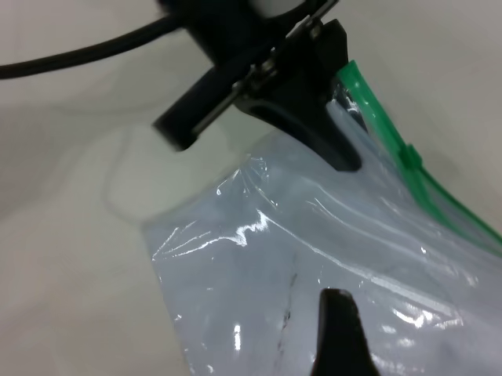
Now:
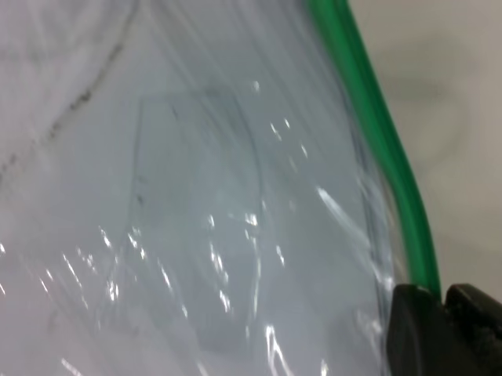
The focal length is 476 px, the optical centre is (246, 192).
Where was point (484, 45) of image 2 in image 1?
[500, 159]
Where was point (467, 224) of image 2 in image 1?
out of view
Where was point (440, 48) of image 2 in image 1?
[473, 165]
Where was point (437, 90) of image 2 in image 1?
[477, 191]
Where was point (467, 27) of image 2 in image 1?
[488, 149]
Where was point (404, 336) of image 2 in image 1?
on the gripper
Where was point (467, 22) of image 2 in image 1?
[486, 146]
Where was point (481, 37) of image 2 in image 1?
[498, 155]
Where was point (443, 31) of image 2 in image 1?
[473, 153]
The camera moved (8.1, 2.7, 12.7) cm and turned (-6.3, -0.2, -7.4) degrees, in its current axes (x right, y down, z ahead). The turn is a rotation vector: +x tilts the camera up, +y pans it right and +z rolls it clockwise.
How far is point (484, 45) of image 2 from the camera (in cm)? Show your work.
Same point in image 1: (500, 159)
Lens distortion: small
Corrected for the turn = (500, 159) rotated by (6.3, 0.2, 7.4) degrees = (510, 140)
Disparity in y = 140 − 45 = 95 px
Pixels from centre = 140 − 192 = -52 px
Depth = (focal length × move down − pixels from centre × move ahead) / disparity = (476 × 2.7 − (-52) × 12.7) / 95 = (1285.2 − (-660.4)) / 95 = 1945.6 / 95 = 20.5 cm
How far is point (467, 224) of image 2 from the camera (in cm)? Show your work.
Same point in image 1: out of view, so can't triangulate
Depth by eye ≈ 18.6 cm
